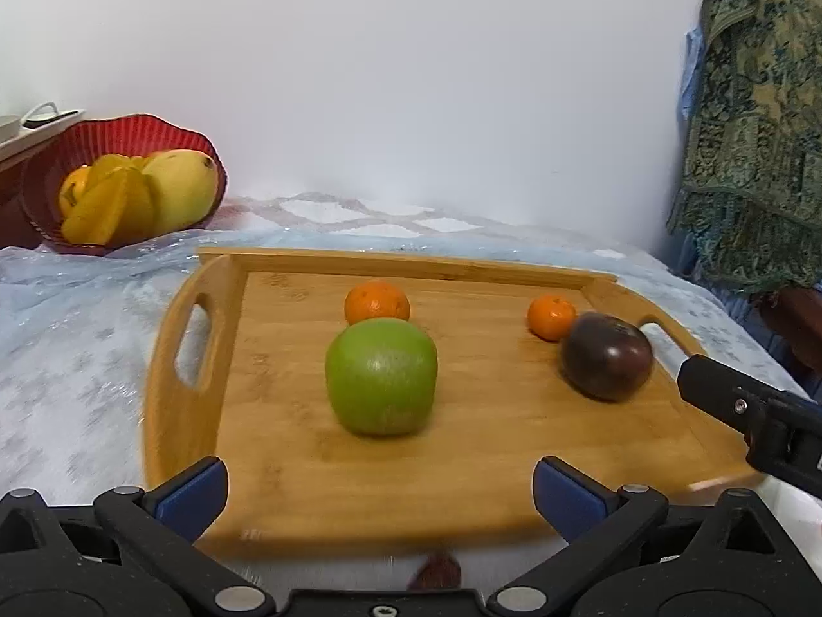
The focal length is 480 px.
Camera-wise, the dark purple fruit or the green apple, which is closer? Pretty sure it's the green apple.
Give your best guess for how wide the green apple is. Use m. The green apple: about 0.053 meters.
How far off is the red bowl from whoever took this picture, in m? 0.461 meters or so.
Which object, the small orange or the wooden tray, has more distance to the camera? The small orange is deeper.
